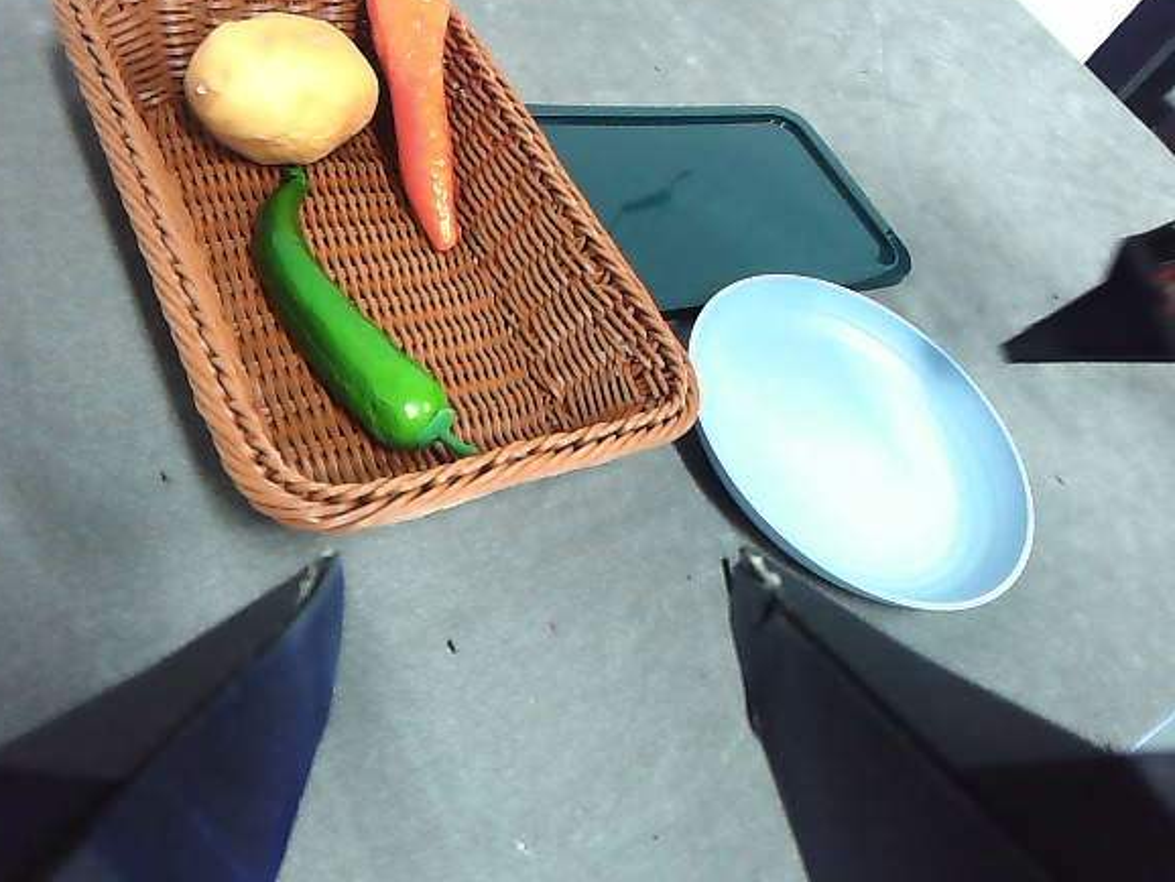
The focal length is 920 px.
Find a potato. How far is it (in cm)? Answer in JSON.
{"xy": [283, 88], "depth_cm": 39.4}
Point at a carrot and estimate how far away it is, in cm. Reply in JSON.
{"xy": [417, 59], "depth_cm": 43.7}
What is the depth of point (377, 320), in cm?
40.2
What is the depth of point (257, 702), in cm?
9.8
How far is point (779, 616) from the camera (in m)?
0.109
